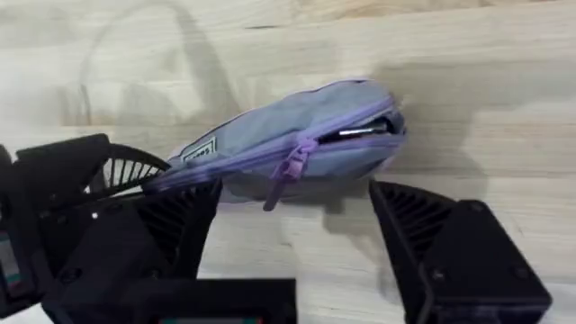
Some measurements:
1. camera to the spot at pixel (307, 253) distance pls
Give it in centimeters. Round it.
33 centimeters
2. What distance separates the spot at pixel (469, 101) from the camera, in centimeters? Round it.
28 centimeters
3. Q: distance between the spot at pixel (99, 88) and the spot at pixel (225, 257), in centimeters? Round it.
23 centimeters
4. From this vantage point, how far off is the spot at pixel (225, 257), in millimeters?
352 millimeters
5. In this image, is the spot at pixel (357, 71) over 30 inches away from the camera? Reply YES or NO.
NO
